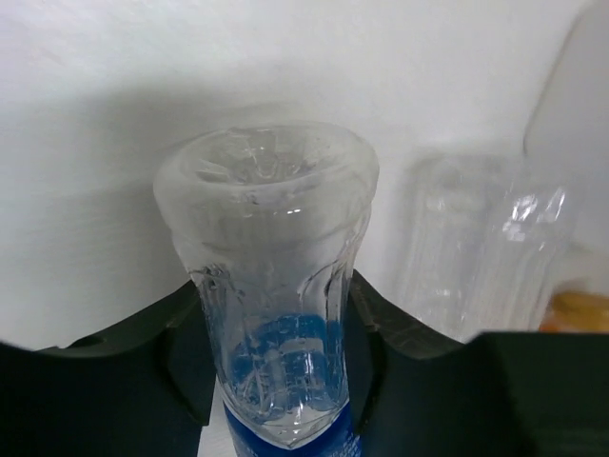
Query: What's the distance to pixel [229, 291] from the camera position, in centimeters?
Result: Approximately 12.7 cm.
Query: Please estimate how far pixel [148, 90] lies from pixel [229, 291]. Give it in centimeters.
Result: Approximately 7.6 cm.
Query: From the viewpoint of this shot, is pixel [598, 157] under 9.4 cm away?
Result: No.
